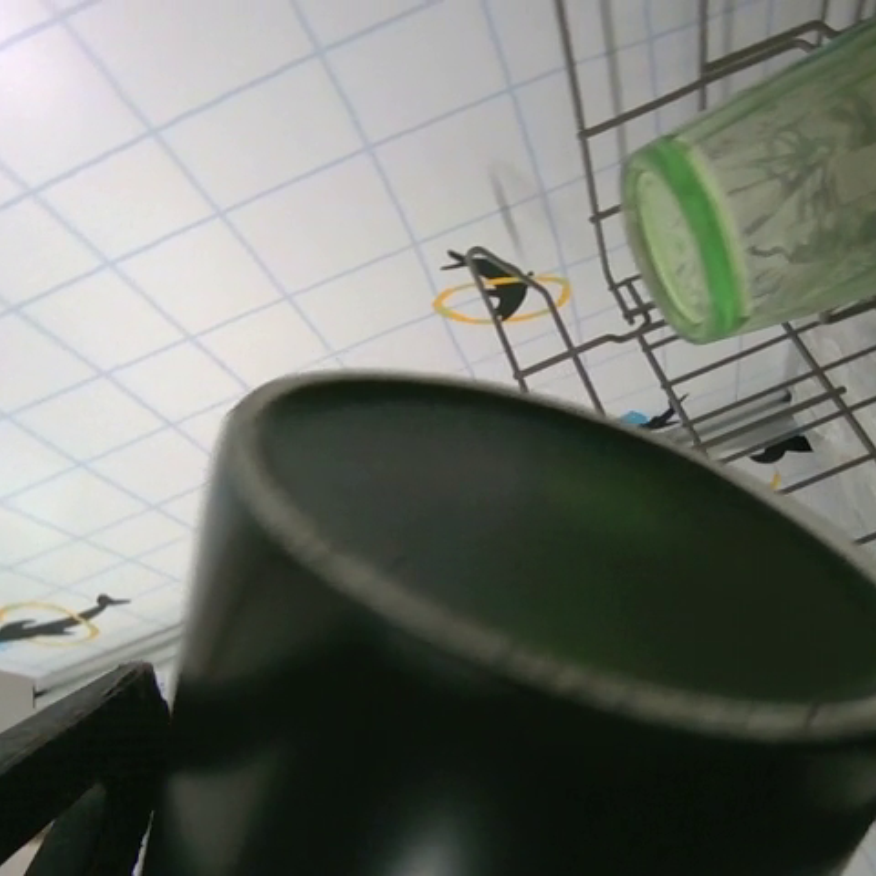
Q: What lateral direction in this image must the light green tumbler @ (818, 165) travel to become aligned with the gripper?
A: left
Q: Considering only down and up in the image, which one backs the gripper off from the light green tumbler @ (818, 165)?
A: down
